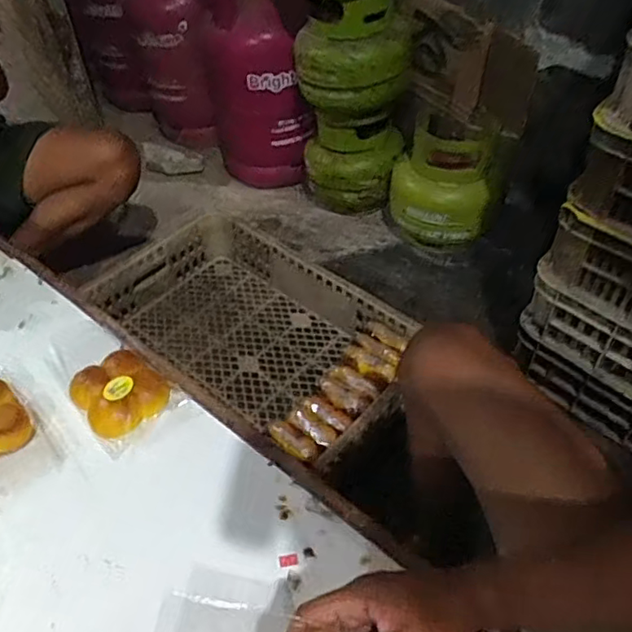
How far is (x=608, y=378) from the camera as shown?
3.140ft

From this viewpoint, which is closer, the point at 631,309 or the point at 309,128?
the point at 631,309

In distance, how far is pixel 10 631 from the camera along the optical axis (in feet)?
1.961

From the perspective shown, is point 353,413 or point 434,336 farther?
point 353,413

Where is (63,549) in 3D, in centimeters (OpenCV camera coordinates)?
(-28.7, 26.5, 65.5)

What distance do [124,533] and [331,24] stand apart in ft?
3.248

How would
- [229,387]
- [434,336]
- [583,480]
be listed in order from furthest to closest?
[229,387] → [434,336] → [583,480]

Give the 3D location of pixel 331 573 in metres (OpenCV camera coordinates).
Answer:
(0.017, 0.285, 0.638)

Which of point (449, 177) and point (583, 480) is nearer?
point (583, 480)

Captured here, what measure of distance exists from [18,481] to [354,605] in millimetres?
494

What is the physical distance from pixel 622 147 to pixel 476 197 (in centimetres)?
55.0

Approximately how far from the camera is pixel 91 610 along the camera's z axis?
615 mm

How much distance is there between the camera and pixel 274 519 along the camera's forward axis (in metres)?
0.679

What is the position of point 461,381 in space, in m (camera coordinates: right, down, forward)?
(0.138, 0.062, 0.547)

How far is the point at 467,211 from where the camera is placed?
128.1cm

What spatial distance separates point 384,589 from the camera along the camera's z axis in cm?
40.2

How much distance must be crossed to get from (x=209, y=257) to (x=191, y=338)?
0.215m

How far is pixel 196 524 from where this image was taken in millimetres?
679

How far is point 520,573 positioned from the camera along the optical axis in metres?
0.409

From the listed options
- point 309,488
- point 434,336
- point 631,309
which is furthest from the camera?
point 631,309

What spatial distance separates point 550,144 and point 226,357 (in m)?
0.872

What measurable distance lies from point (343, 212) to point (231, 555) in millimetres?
984

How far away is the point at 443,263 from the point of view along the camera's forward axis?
1374 mm
